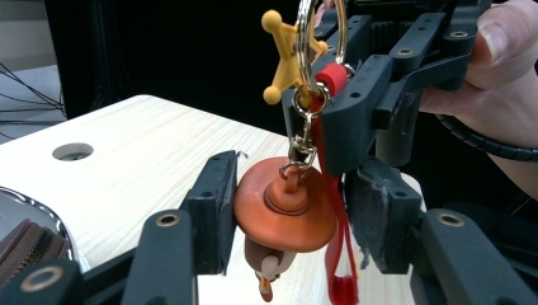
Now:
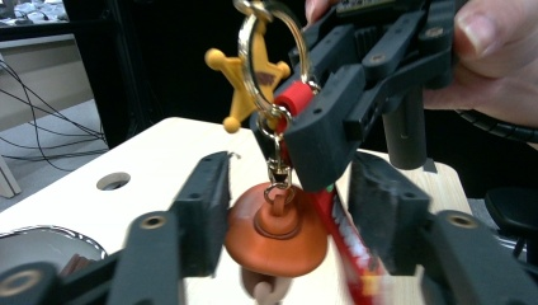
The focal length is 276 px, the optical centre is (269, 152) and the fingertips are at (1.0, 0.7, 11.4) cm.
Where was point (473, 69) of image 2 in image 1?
[468, 77]
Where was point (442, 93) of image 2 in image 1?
[434, 97]
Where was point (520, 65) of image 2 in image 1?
[507, 80]
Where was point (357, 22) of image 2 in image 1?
[375, 14]
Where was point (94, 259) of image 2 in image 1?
[48, 228]
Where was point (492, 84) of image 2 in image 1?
[479, 95]
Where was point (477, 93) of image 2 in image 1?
[465, 101]
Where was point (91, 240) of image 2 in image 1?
[45, 207]
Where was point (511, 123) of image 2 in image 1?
[484, 136]
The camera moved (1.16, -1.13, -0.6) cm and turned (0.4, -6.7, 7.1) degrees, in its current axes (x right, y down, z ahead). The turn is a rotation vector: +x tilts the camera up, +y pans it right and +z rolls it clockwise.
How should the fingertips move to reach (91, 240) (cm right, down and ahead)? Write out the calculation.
Match in image 1: (45, 207)
Lens distortion: small
Corrected for the turn = (45, 207) rotated by (-0.4, 6.7, -7.1) degrees = (101, 228)
Shift in y = 228 - 240 = -12 px
Pixels from centre = 228 - 152 = 76 px
Depth = (focal length · move down - pixels from centre · move ahead) / shift = (276 · (-1.13) - 76 · (-0.6)) / (-12) = (-311.88 - (-45.6)) / (-12) = -266.28 / (-12) = 22.2 cm
Right of the camera = (x - centre x) · depth / focal length = (91 - 269) · 22.2 / 276 = -14.3 cm
Down from the camera = (y - centre y) · depth / focal length = (240 - 152) · 22.2 / 276 = 7.1 cm
From the fingertips = (right, down, depth) - fingertips = (-14.3, 7.1, 22.2) - (1.0, 0.7, 11.4) = (-15.3, 6.4, 10.8) cm
Between the fingers? no
